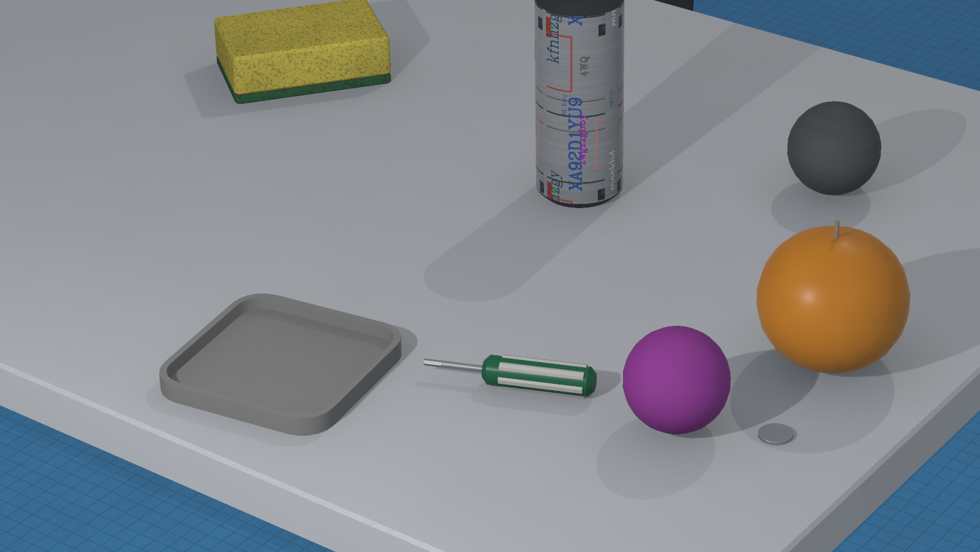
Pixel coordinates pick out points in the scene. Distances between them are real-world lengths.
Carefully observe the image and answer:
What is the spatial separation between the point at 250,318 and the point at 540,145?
0.220 m

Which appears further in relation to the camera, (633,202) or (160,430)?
(633,202)

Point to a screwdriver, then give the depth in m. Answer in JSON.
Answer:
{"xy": [530, 374], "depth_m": 1.464}

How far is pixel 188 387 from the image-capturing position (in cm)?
146.4

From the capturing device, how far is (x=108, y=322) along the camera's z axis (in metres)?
1.545

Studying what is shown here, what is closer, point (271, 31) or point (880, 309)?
point (880, 309)

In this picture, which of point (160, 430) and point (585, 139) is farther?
point (585, 139)

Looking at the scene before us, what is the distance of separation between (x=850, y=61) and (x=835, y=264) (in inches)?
15.94

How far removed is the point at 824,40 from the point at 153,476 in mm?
1151

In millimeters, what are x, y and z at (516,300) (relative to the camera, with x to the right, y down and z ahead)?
(15, 14, 1559)

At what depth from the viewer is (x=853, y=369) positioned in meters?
1.468

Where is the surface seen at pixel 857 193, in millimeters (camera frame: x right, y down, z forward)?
(224, -50, 1662)

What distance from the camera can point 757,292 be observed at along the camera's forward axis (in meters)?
1.477

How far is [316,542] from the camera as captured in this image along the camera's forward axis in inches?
55.29

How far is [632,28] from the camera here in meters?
1.872

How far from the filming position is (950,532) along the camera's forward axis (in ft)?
7.873

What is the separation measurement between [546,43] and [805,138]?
0.551ft

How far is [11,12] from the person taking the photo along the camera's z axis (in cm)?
191.3
